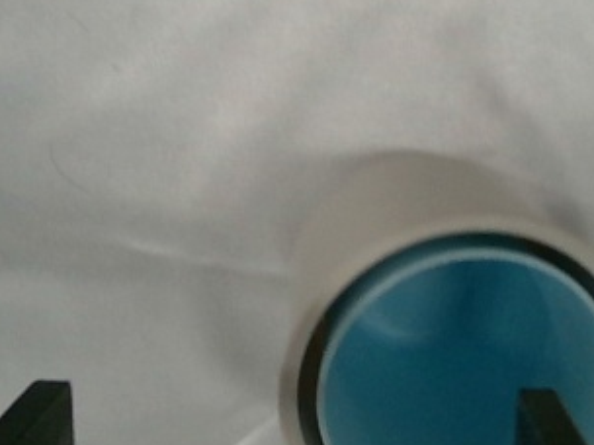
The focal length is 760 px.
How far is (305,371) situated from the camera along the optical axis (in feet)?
0.630

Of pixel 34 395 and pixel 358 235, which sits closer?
pixel 34 395

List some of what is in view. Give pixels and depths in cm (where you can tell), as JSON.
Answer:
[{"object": "white mug", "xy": [358, 217]}, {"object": "blue cup", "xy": [471, 387], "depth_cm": 24.1}]

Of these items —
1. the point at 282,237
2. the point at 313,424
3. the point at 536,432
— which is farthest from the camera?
the point at 282,237

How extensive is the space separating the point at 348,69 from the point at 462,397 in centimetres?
11.0

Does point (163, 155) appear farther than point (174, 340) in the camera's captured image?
No

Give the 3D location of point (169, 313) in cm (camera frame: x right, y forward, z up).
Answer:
(-4.4, 27.3, -3.1)

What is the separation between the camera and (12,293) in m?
0.270

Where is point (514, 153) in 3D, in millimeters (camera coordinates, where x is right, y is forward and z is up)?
(75, 256, 24)

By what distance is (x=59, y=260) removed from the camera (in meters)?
0.266

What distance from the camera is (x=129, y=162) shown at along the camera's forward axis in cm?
25.6

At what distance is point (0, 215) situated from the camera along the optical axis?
0.857ft

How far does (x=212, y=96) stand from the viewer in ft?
0.818

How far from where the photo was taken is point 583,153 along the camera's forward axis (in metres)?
0.257

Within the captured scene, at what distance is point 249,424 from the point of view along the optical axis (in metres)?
0.287

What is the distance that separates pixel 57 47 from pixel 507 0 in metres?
0.147

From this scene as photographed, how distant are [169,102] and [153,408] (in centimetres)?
11.2
